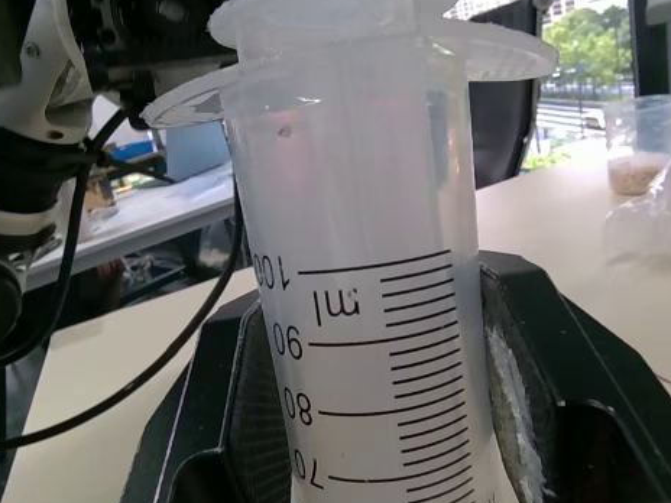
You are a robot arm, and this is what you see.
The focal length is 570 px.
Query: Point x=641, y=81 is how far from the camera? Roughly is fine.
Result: 0.90 meters
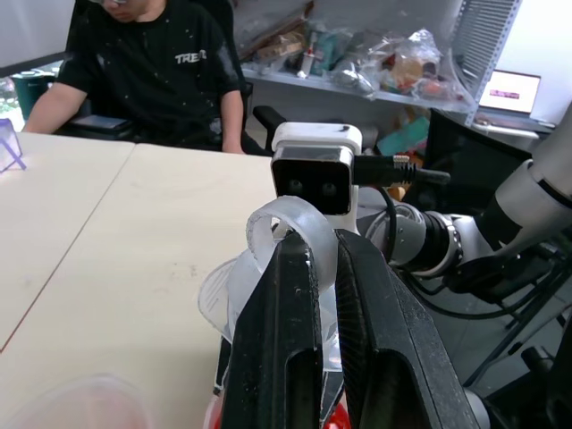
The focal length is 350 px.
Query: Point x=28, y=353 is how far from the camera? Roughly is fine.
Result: 0.29 meters
